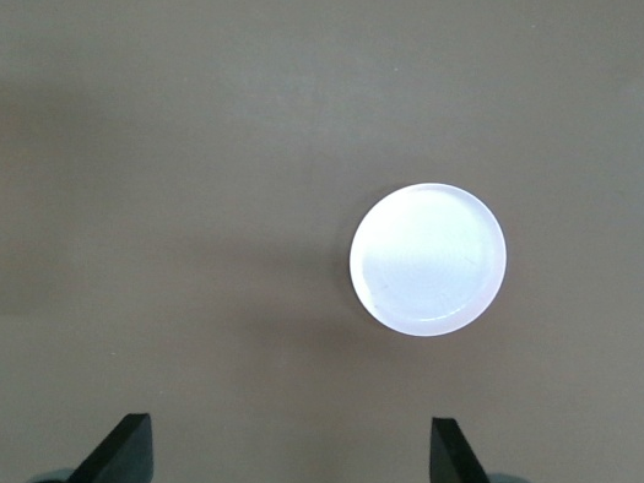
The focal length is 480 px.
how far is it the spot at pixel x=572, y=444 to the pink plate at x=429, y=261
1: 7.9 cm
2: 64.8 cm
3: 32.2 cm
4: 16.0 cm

3

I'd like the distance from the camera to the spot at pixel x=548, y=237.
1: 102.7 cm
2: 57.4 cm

2

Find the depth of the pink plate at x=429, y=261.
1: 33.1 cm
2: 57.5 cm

2

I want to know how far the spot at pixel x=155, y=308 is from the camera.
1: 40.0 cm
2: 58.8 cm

2

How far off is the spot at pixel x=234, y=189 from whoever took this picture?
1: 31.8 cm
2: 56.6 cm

2

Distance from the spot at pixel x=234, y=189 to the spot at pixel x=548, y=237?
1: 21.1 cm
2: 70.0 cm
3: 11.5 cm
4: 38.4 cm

4

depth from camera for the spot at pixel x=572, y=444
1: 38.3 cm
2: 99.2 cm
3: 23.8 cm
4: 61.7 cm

4

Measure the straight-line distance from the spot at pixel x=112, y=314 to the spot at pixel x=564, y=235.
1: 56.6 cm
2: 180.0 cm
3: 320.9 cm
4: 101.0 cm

1

